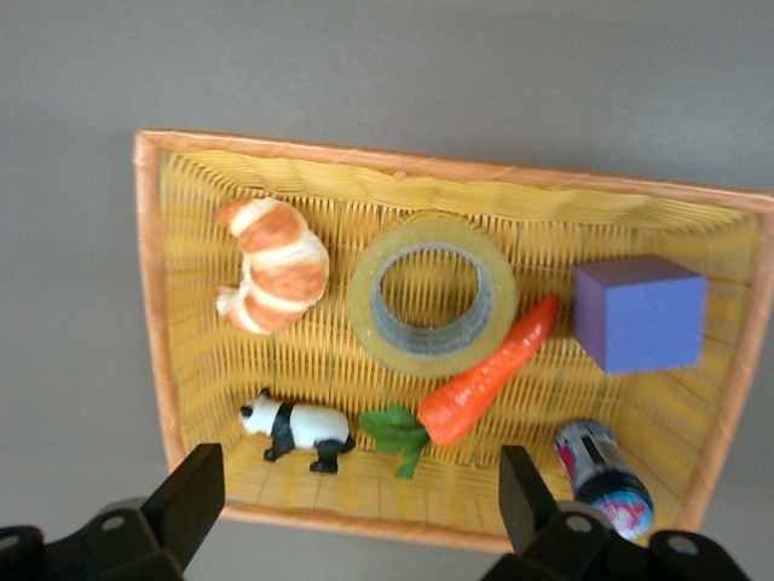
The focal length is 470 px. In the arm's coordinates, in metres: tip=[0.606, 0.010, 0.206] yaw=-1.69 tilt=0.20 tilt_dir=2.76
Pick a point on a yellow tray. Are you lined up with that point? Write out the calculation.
Yellow tray: at (552, 220)
Going straight down, the gripper lands at: (391, 301)
Error right in the image ≈ 0.119 m
Error up in the image ≈ 0.062 m
Image right, in the arm's axes = (cos(yaw), sin(yaw)) = (cos(-1.69), sin(-1.69)) = (-0.119, -0.993)
Image up, in the arm's axes = (-sin(yaw), cos(yaw)) = (0.993, -0.119)
Move = error right · image right + error up · image up = 0.119 · (-0.119, -0.993) + 0.062 · (0.993, -0.119) = (0.047, -0.126) m
Goal = tip + move = (0.606, 0.010) + (0.047, -0.126) = (0.653, -0.116) m
Length of the move = √(0.047² + (-0.126)²) = 0.134 m
Lined up (within 0.02 m)? 0.134 ≥ 0.02, so no
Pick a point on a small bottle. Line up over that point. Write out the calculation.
Small bottle: at (606, 483)
Going straight down, the gripper lands at: (391, 301)
Error right in the image ≈ 0.149 m
Error up in the image ≈ -0.109 m
Image right, in the arm's axes = (cos(yaw), sin(yaw)) = (cos(-1.69), sin(-1.69)) = (-0.119, -0.993)
Image up, in the arm's axes = (-sin(yaw), cos(yaw)) = (0.993, -0.119)
Move = error right · image right + error up · image up = 0.149 · (-0.119, -0.993) + (-0.109) · (0.993, -0.119) = (-0.126, -0.135) m
Goal = tip + move = (0.606, 0.010) + (-0.126, -0.135) = (0.480, -0.125) m
Length of the move = √((-0.126)² + (-0.135)²) = 0.185 m
Lined up before moving (within 0.02 m)? 0.185 ≥ 0.02, so no
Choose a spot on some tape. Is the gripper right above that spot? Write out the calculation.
Tape: at (420, 351)
Going straight down, the gripper lands at: (391, 301)
Error right in the image ≈ 0.022 m
Error up in the image ≈ -0.025 m
Image right, in the arm's axes = (cos(yaw), sin(yaw)) = (cos(-1.69), sin(-1.69)) = (-0.119, -0.993)
Image up, in the arm's axes = (-sin(yaw), cos(yaw)) = (0.993, -0.119)
Move = error right · image right + error up · image up = 0.022 · (-0.119, -0.993) + (-0.025) · (0.993, -0.119) = (-0.027, -0.019) m
Goal = tip + move = (0.606, 0.010) + (-0.027, -0.019) = (0.579, -0.009) m
Length of the move = √((-0.027)² + (-0.019)²) = 0.033 m
Lined up (within 0.02 m)? 0.033 ≥ 0.02, so no
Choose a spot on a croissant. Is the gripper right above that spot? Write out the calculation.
Croissant: at (286, 263)
Going straight down, the gripper lands at: (391, 301)
Error right in the image ≈ -0.066 m
Error up in the image ≈ 0.043 m
Image right, in the arm's axes = (cos(yaw), sin(yaw)) = (cos(-1.69), sin(-1.69)) = (-0.119, -0.993)
Image up, in the arm's axes = (-sin(yaw), cos(yaw)) = (0.993, -0.119)
Move = error right · image right + error up · image up = -0.066 · (-0.119, -0.993) + 0.043 · (0.993, -0.119) = (0.051, 0.060) m
Goal = tip + move = (0.606, 0.010) + (0.051, 0.060) = (0.657, 0.070) m
Length of the move = √(0.051² + 0.060²) = 0.079 m
Lined up (within 0.02 m)? 0.079 ≥ 0.02, so no
